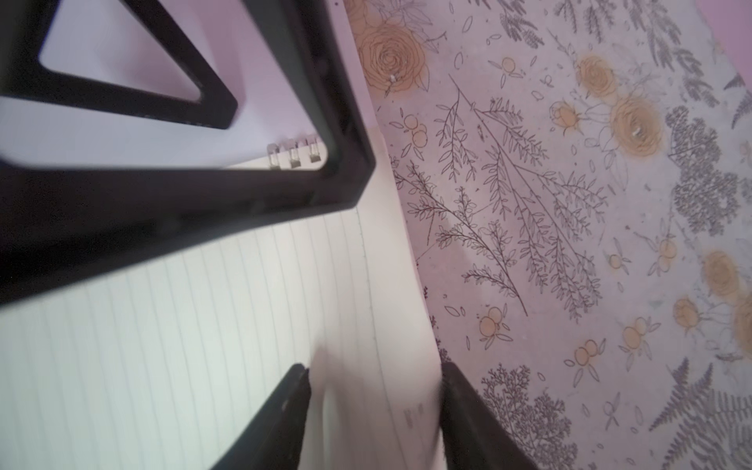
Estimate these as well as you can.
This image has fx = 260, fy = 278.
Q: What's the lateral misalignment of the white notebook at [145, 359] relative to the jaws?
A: Left: 8.9 centimetres.
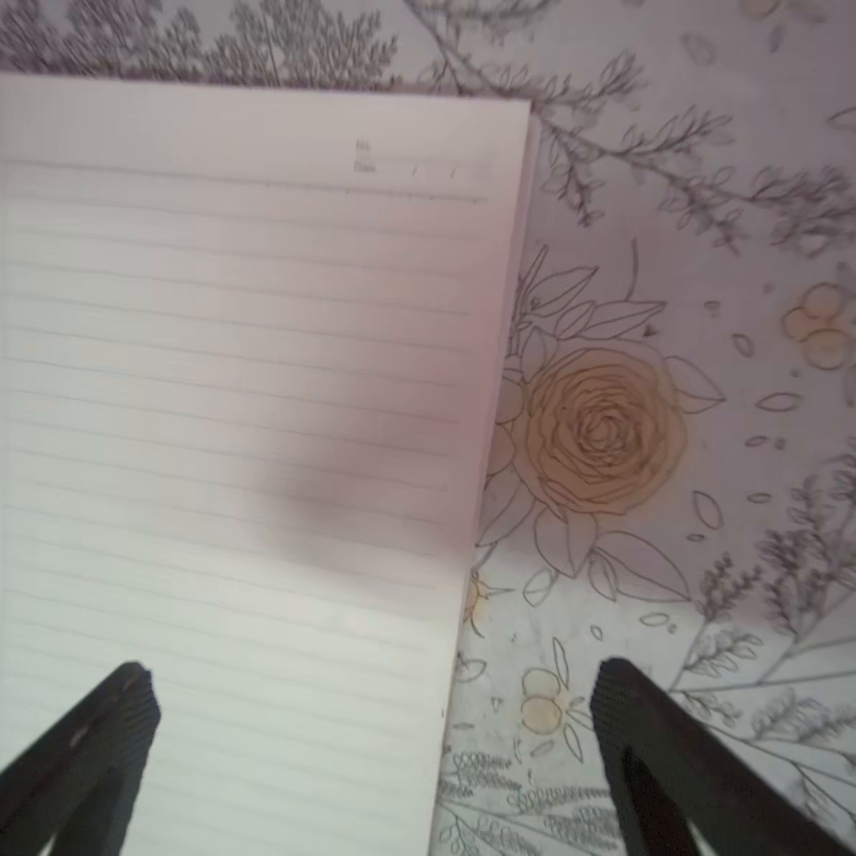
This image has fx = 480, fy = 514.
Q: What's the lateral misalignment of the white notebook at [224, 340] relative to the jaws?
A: Left: 4.1 centimetres.
